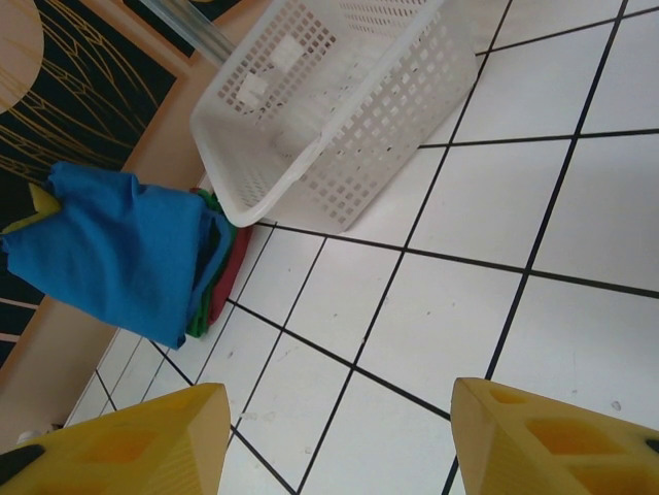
If the white basket at (331, 93) were picked up and set down at the blue cloth at (125, 255), it would have traveled across the image to the left.
For the blue cloth at (125, 255) versus the white basket at (331, 93) in the camera frame, the vertical direction is down.
